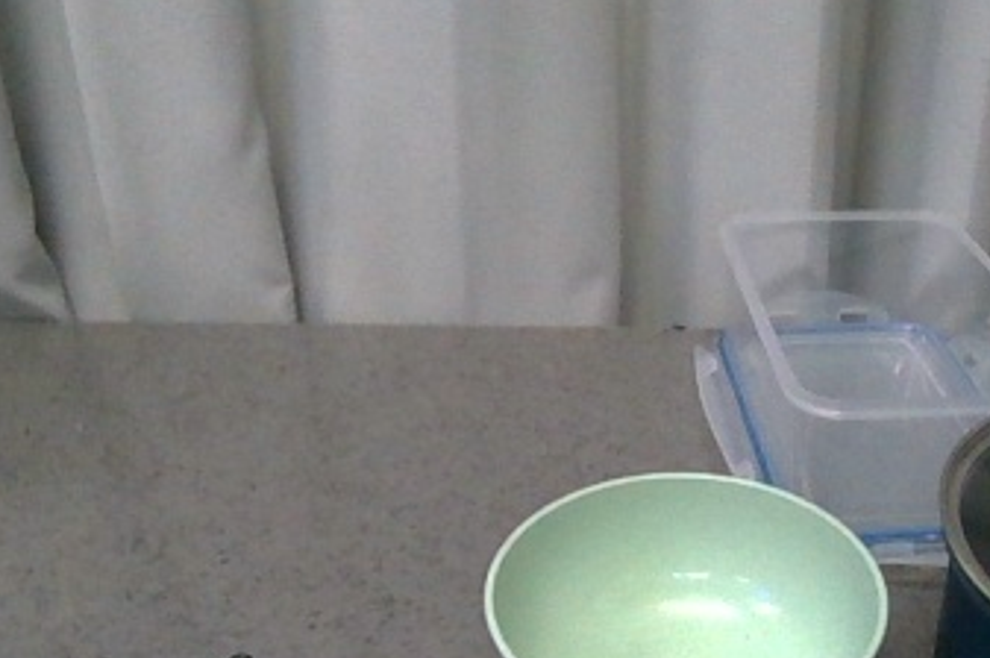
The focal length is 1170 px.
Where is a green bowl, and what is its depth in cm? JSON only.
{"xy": [683, 621], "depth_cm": 45.6}
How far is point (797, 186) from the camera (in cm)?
66.4
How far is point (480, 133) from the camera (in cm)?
64.0
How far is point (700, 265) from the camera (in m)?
0.70
